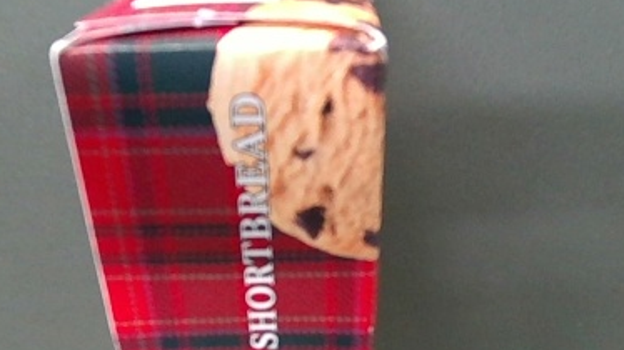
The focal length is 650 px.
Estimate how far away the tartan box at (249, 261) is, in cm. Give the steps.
Physical span ~ 4.0 cm
Endpoints: (103, 293), (377, 233)
Span in the image = sqrt((377 - 103)**2 + (293 - 233)**2) = 280 px
Distance = focal length * physical span / span in the image = 650 * 4.0 / 280 = 9.3 cm
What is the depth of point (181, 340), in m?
0.10
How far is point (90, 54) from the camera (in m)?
0.08
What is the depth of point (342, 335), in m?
0.10
